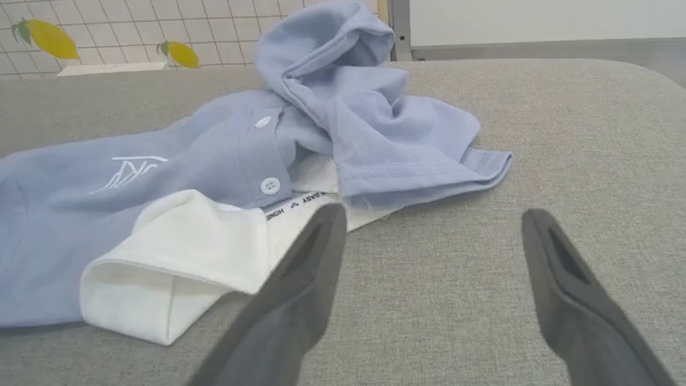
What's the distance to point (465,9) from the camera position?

106.7 cm.

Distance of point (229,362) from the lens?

I'd estimate 6.9 cm.

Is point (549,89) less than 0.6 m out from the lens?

yes

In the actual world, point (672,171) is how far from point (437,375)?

~24.3 cm

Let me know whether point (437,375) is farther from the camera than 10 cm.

yes

